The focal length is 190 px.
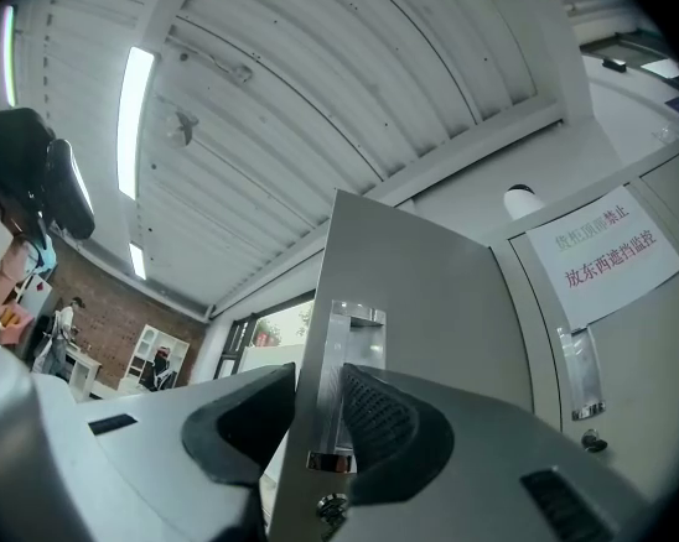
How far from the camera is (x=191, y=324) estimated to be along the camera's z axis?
343.3 cm

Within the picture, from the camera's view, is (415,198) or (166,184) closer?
(415,198)

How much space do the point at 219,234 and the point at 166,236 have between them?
3.253ft

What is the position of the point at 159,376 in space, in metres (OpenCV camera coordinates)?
(-3.036, 1.809, 2.091)

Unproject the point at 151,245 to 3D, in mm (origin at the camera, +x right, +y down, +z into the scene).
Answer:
(-2909, -431, 2116)

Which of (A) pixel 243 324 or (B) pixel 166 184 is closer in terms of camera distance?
(B) pixel 166 184

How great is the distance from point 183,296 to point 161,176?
327.1cm

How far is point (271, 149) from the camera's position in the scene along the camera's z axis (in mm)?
1118

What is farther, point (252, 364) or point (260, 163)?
point (252, 364)

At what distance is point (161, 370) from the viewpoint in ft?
7.247

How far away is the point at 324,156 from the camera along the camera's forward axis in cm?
115.7

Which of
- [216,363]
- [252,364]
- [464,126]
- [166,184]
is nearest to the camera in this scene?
[464,126]

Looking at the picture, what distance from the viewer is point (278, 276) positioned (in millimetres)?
2024

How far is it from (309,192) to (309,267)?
651 mm

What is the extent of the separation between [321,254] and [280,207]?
53.9 centimetres

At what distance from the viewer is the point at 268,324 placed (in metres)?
2.417

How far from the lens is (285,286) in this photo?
1989mm

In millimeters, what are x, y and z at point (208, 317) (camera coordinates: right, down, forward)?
(-2938, 1045, 3590)

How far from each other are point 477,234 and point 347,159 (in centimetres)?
90.4

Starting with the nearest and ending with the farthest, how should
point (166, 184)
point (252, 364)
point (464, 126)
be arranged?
point (464, 126), point (166, 184), point (252, 364)

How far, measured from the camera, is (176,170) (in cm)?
120.3

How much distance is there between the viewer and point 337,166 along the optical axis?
3.971 ft

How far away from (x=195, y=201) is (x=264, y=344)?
1.867 m
